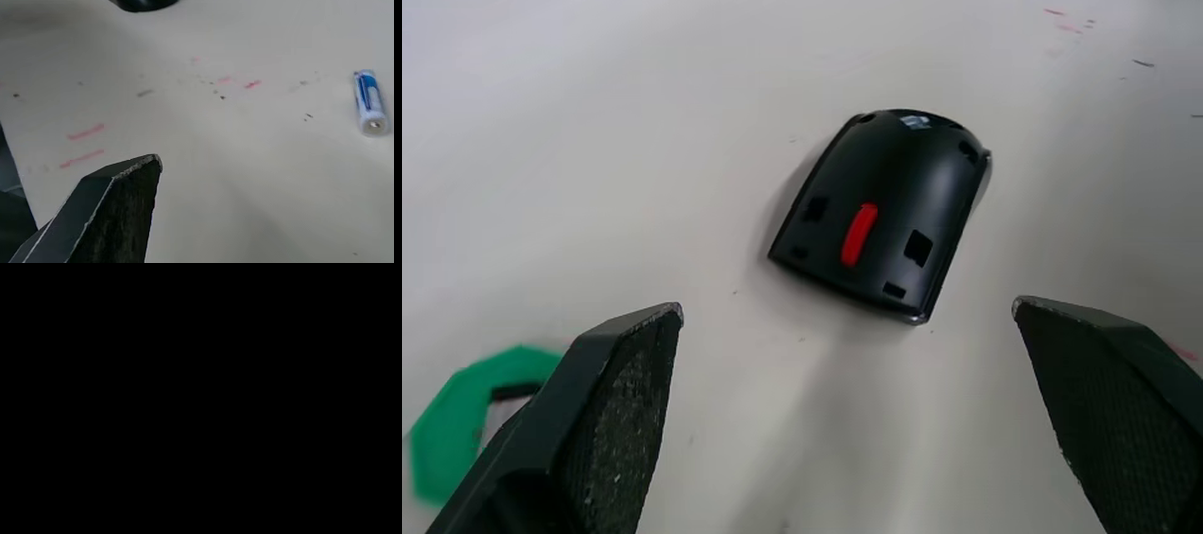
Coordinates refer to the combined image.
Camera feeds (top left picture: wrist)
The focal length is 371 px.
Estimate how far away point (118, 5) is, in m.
0.337
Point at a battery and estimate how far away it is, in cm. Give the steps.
Pixel: (370, 102)
Endpoints: (356, 104), (380, 101)
Size in pixels = √((380 − 356)² + (104 − 101)²) = 24 px
Real size ≈ 1.2 cm
Depth = focal length × real size / size in pixels = 371 × 1.2 / 24 = 18.6 cm
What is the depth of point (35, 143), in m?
0.195
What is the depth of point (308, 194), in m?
0.155
